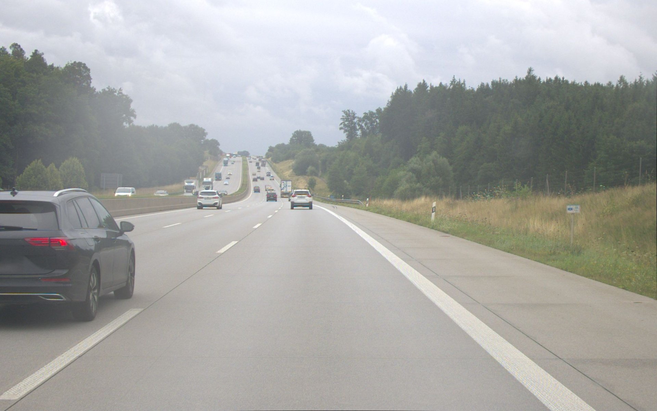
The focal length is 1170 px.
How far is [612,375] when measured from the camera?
9.61 m

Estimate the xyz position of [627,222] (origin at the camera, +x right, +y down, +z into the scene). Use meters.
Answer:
(9.18, 0.63, 35.69)

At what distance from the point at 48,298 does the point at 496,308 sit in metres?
6.44

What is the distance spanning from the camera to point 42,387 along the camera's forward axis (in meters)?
8.88

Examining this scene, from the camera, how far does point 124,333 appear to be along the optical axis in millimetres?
12049

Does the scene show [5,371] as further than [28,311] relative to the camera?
No

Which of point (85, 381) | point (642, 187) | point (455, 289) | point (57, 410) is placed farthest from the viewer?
point (642, 187)

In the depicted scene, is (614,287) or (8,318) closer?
(8,318)

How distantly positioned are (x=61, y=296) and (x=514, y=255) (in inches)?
659

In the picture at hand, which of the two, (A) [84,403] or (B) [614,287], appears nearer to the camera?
(A) [84,403]

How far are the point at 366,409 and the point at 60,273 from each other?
4079 mm

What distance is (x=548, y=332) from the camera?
493 inches

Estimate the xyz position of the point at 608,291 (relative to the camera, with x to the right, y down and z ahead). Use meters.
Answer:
(4.21, 1.33, 17.47)

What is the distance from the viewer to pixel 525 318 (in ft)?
45.8

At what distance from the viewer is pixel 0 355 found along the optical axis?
413 inches

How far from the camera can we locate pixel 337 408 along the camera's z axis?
26.8 feet

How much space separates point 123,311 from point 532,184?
148 feet

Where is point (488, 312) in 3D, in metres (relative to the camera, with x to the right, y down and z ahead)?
(2.00, 1.36, 14.42)

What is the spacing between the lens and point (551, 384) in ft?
30.3

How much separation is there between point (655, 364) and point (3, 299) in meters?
5.67

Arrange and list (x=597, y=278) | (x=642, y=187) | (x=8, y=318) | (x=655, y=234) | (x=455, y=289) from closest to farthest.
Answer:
(x=8, y=318)
(x=455, y=289)
(x=597, y=278)
(x=655, y=234)
(x=642, y=187)

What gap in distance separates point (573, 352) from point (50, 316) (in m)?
4.87

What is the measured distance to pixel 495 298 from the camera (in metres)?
16.2
